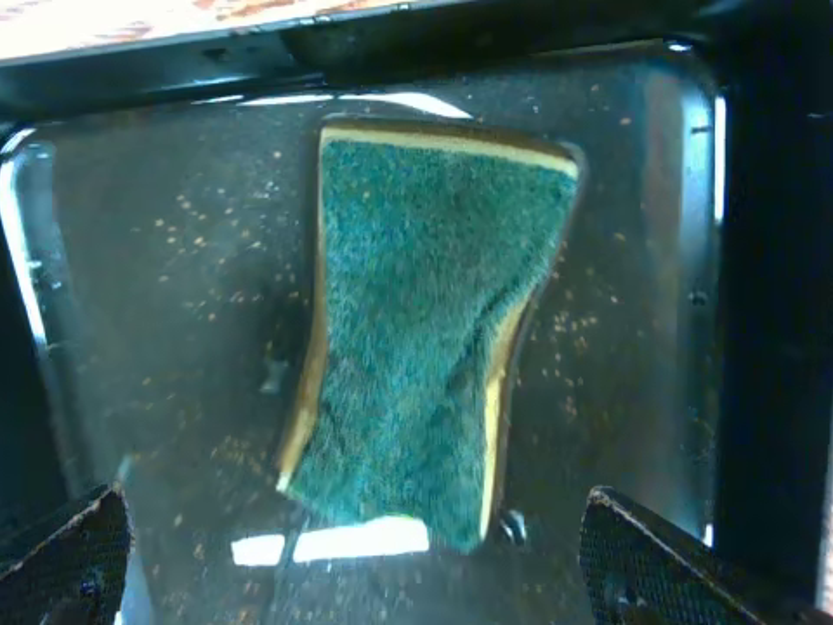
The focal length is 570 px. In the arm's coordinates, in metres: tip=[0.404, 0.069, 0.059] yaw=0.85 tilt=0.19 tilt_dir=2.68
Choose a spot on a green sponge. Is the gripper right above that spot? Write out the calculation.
Green sponge: at (429, 330)
Going straight down, the gripper lands at: (361, 420)
Offset right in the image ≈ 0.015 m
Offset up in the image ≈ 0.022 m
Image right, in the arm's axes = (cos(yaw), sin(yaw)) = (cos(0.85), sin(0.85)) = (0.660, 0.751)
Image up, in the arm's axes = (-sin(yaw), cos(yaw)) = (-0.751, 0.660)
Move = offset right × image right + offset up × image up = 0.015 × (0.660, 0.751) + 0.022 × (-0.751, 0.660) = (-0.007, 0.026) m
New position = tip + move = (0.404, 0.069) + (-0.007, 0.026) = (0.397, 0.095) m
Length of the move = √((-0.007)² + 0.026²) = 0.027 m
Lined up (within 0.02 m)? 0.027 ≥ 0.02, so no
